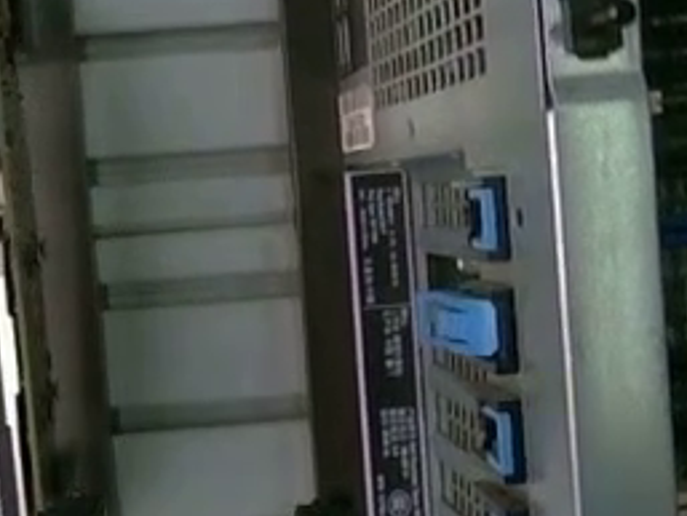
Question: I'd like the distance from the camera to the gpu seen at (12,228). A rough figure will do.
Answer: about 245 mm

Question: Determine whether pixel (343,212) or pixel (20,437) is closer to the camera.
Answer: pixel (20,437)

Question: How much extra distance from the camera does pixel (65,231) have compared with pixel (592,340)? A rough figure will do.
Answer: about 143 mm

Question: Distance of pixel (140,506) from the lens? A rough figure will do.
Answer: about 335 mm

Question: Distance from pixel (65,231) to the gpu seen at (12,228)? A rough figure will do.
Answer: about 77 mm

